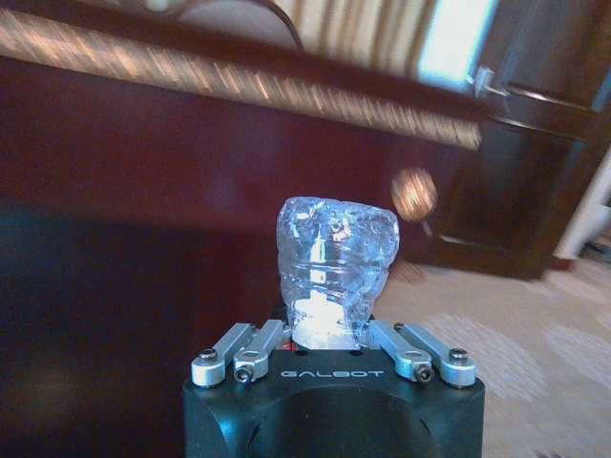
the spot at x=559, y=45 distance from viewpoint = 1.47 m.
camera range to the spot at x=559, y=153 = 1.65 m.
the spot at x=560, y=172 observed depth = 1.69 m.
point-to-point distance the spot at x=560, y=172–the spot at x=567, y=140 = 0.14 m.
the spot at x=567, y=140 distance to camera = 1.63 m.
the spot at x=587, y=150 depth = 1.65 m.
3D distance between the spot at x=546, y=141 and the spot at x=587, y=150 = 0.20 m.
